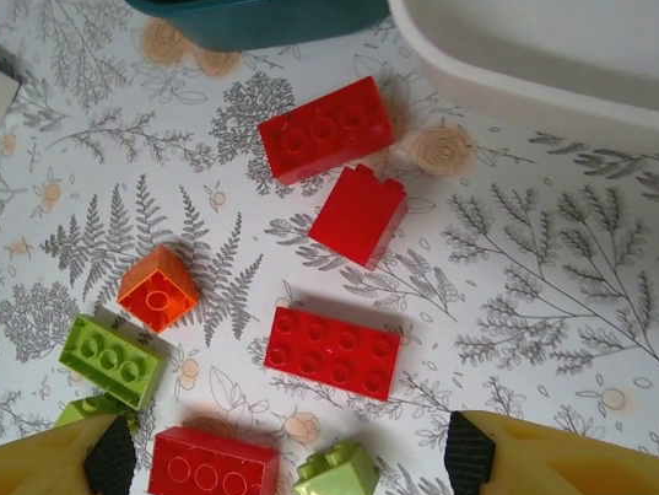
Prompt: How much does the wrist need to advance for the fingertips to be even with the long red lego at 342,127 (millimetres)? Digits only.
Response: 175

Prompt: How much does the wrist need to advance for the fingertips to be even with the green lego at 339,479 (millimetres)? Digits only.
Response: 80

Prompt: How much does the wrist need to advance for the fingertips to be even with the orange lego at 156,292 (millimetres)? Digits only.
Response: 164

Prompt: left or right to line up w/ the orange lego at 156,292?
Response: left

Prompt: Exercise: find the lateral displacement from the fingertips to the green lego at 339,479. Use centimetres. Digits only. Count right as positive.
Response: 2.4

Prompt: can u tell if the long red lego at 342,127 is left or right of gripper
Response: right

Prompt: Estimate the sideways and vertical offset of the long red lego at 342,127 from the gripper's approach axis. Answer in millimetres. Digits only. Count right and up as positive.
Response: 29, 27

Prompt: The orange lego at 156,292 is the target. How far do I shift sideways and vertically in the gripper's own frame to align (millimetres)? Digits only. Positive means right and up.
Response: -71, -62

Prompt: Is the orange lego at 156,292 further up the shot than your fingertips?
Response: yes

